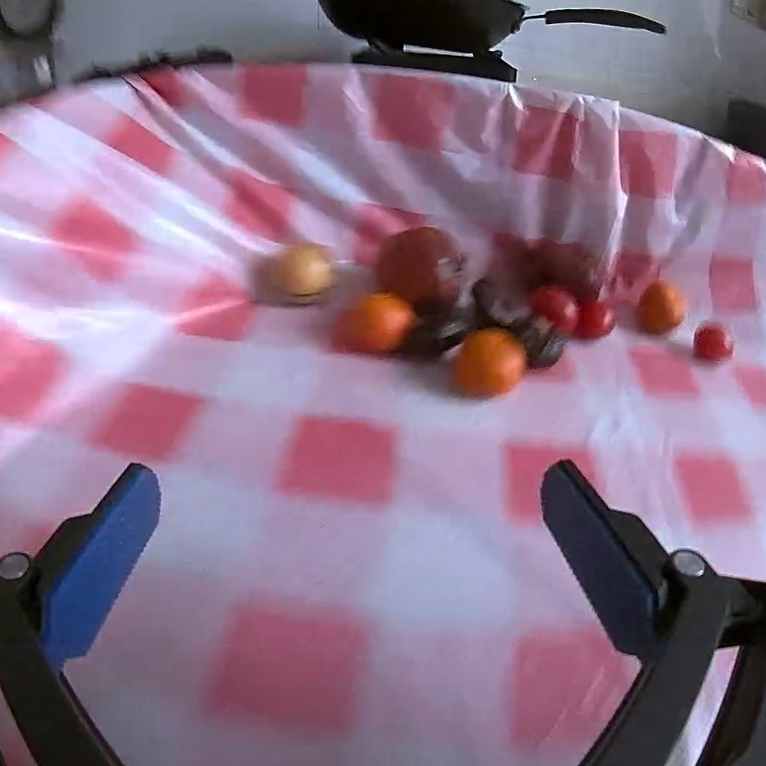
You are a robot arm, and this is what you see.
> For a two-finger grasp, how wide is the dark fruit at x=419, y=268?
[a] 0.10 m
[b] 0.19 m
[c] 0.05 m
c
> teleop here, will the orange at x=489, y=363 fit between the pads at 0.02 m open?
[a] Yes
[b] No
b
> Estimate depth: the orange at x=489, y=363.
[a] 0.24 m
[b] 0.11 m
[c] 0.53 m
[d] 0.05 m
a
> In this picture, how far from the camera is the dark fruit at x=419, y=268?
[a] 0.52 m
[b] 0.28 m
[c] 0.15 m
b
